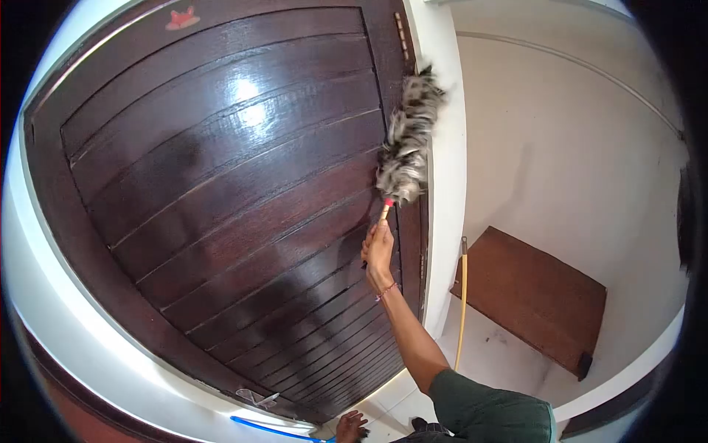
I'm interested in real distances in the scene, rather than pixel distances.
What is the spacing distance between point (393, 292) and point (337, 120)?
14.20 inches

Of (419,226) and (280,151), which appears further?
(419,226)

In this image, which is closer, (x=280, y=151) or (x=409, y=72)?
(x=280, y=151)

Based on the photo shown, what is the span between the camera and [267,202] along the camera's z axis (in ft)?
1.29

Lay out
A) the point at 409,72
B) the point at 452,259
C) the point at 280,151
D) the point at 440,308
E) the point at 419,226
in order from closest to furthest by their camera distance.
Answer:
the point at 280,151 < the point at 409,72 < the point at 419,226 < the point at 452,259 < the point at 440,308

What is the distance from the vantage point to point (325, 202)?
0.47 m

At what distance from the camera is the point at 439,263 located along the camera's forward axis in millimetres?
854

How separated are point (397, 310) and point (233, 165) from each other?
40.7cm

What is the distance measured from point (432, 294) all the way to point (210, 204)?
0.93 metres

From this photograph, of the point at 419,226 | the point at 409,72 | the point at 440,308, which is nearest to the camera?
the point at 409,72

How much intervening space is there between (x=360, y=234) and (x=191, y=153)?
1.380ft

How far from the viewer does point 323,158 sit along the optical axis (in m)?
0.42

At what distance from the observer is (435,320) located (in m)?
1.15

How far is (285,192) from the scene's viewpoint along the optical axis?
0.41 m

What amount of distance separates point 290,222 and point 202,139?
9.15 inches

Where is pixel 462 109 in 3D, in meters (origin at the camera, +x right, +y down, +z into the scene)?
(0.347, -0.343, 0.581)

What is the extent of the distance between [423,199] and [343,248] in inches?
11.21

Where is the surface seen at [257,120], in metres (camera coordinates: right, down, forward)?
(-0.154, -0.165, 0.326)

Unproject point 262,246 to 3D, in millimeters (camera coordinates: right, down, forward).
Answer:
(-174, 52, 421)

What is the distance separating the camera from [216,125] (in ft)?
0.95

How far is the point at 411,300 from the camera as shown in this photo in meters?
0.89

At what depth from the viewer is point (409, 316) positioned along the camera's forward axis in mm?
410
